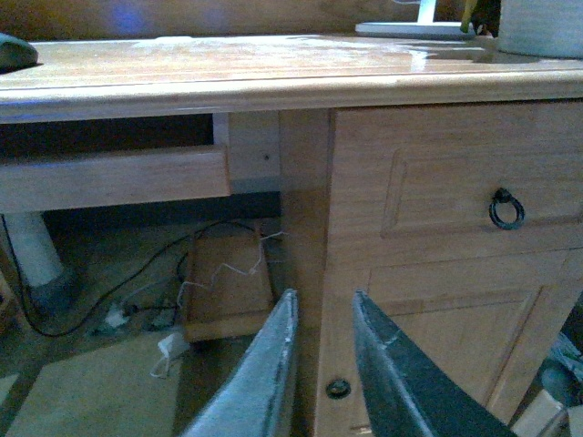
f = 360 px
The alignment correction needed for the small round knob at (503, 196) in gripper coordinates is 22.6 centimetres right and 10.5 centimetres down.
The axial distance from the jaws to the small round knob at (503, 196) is 28.6 centimetres.
